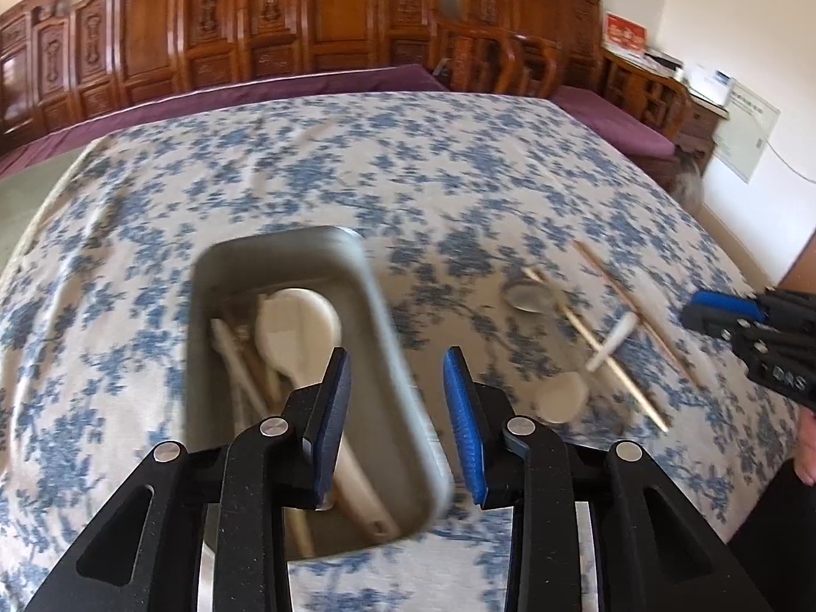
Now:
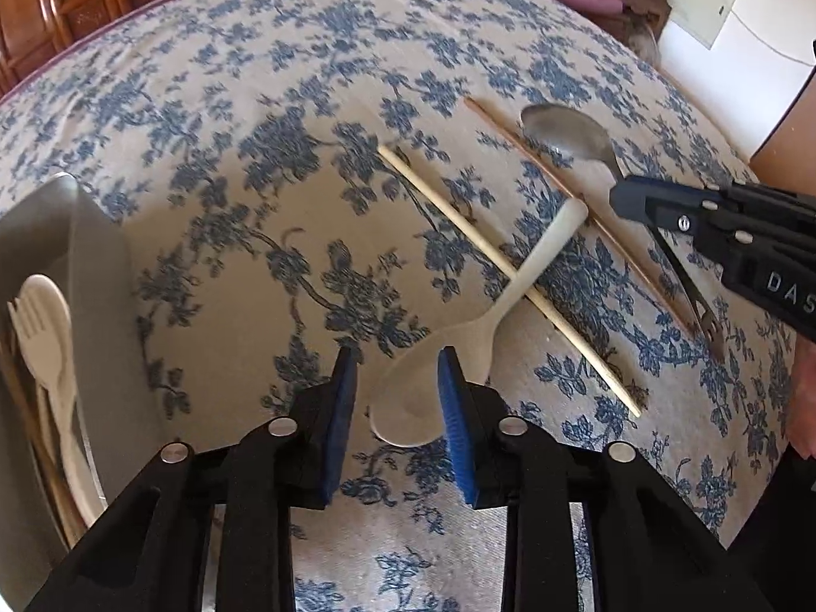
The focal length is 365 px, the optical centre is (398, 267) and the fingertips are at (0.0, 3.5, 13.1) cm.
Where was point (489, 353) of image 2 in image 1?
[589, 384]
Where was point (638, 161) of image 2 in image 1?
[673, 289]
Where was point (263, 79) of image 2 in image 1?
[439, 199]
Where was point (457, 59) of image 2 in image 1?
[565, 210]
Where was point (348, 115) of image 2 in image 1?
[505, 241]
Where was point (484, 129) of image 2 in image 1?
[584, 263]
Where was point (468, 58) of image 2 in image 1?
[571, 210]
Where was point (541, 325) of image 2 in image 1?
[614, 375]
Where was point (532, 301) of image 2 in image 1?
[608, 363]
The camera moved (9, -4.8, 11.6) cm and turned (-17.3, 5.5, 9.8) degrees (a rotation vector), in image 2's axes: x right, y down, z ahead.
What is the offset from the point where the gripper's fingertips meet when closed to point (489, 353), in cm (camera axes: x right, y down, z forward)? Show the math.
In image 1: (589, 384)
Lens distortion: too large to triangulate
Depth ~ 14.5 cm
Right of the camera ~ 3.8 cm
Down from the camera ~ 3.6 cm
Offset = (right, down, depth) - fingertips = (3.8, 3.6, 14.5) - (0.0, 3.5, 13.1) = (3.8, 0.1, 1.4) cm
Would the fingertips close on that exact spot? maybe
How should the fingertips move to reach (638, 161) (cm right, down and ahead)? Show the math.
In image 1: (673, 289)
Lens distortion: too large to triangulate
Depth ~ 21.6 cm
Right of the camera ~ 17.6 cm
Down from the camera ~ -7.7 cm
Offset = (right, down, depth) - fingertips = (17.6, -7.7, 21.6) - (0.0, 3.5, 13.1) = (17.6, -11.2, 8.5) cm
Would the fingertips close on that exact spot? no
